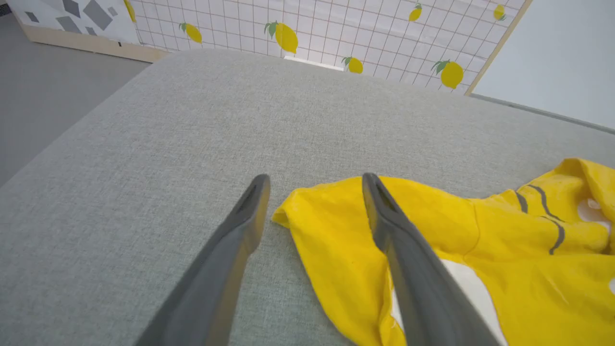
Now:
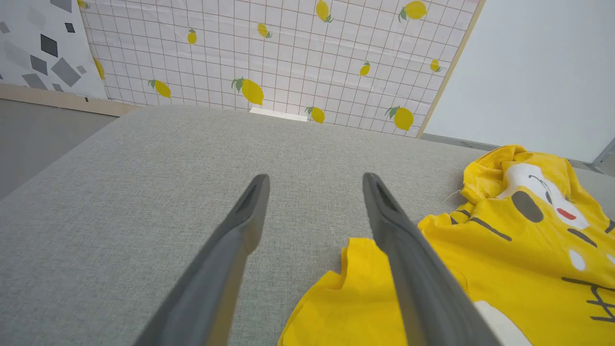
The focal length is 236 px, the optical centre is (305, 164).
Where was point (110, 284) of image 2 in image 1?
[166, 235]
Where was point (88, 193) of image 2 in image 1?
[135, 140]
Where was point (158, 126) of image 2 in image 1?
[198, 71]
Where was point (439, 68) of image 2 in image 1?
[504, 16]
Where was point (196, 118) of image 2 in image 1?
[236, 64]
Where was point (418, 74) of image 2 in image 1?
[477, 22]
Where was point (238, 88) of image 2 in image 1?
[271, 34]
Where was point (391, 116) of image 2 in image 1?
[438, 71]
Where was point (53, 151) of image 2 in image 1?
[91, 96]
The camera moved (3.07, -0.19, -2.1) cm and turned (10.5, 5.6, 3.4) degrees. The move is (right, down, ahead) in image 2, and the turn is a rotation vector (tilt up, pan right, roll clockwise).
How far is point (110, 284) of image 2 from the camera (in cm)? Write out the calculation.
In image 1: (166, 235)
Lens distortion: too large to triangulate
Depth by eye ≈ 15.6 cm
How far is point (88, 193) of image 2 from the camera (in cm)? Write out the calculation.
In image 1: (135, 140)
Lens distortion: too large to triangulate
Depth by eye ≈ 21.9 cm
